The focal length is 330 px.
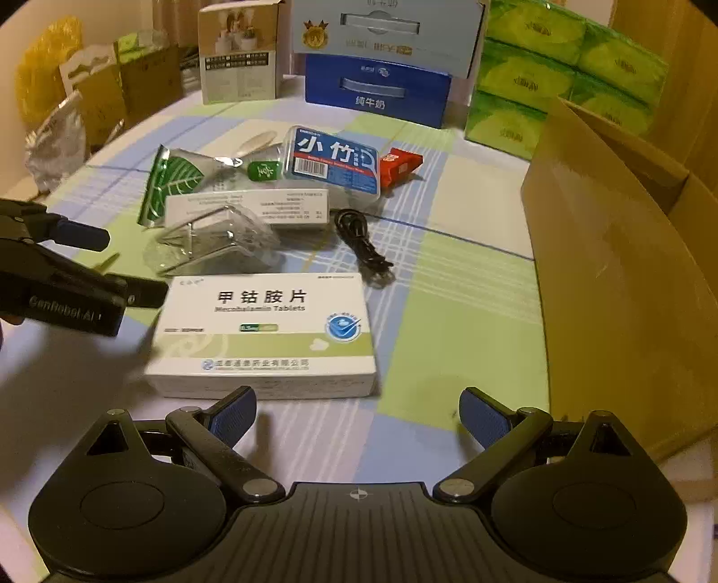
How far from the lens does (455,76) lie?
37.4 centimetres

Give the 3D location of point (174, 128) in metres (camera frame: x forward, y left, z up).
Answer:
(0.398, 0.277, 0.275)

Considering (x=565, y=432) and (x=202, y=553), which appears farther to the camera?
(x=565, y=432)

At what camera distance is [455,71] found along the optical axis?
14.39 inches

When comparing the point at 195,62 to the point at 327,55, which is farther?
the point at 195,62

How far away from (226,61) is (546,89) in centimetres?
48.4

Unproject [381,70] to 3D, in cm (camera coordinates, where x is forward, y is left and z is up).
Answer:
(39.6, -3.5, 34.9)

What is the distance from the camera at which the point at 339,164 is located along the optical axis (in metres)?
0.25

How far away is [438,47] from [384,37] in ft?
0.25

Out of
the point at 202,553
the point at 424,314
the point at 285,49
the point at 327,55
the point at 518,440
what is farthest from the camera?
the point at 285,49

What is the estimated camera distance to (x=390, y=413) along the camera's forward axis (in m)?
0.17

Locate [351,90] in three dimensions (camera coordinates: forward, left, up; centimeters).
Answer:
(43.5, 1.0, 33.6)

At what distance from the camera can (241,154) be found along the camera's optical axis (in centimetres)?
32.5

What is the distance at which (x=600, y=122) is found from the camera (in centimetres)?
23.8

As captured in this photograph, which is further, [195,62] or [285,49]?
[195,62]

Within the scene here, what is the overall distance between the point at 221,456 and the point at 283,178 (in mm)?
218

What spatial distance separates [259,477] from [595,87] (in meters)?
0.52

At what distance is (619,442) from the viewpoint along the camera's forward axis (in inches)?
2.46

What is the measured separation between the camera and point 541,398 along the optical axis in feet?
0.61

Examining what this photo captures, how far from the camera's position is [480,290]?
24.1 cm

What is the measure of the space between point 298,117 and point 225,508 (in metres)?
0.49

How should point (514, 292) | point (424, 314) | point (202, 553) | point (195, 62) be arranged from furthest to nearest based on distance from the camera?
1. point (195, 62)
2. point (514, 292)
3. point (424, 314)
4. point (202, 553)

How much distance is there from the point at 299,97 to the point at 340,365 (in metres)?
0.52
